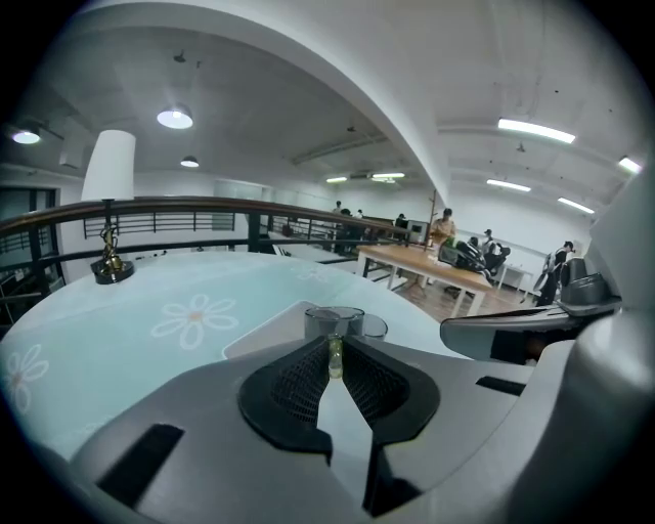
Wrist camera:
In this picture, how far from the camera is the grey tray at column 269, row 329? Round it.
around 0.2 m
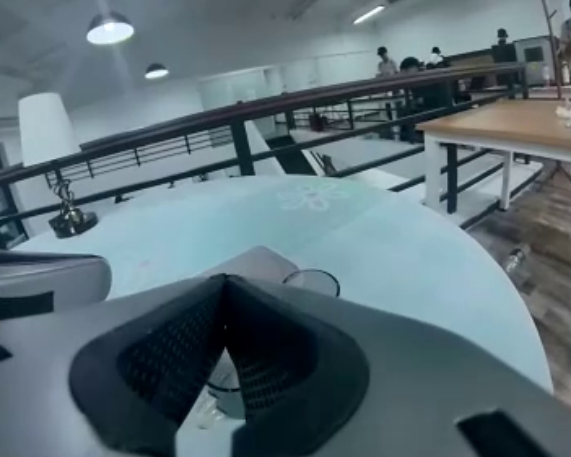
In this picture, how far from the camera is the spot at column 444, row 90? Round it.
around 1.2 m
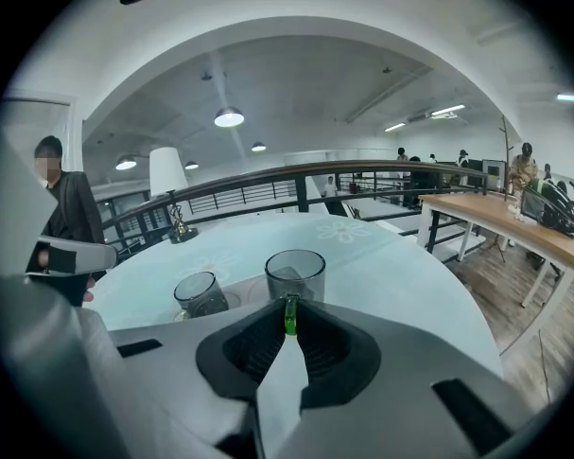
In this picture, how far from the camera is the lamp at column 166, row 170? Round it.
around 0.4 m
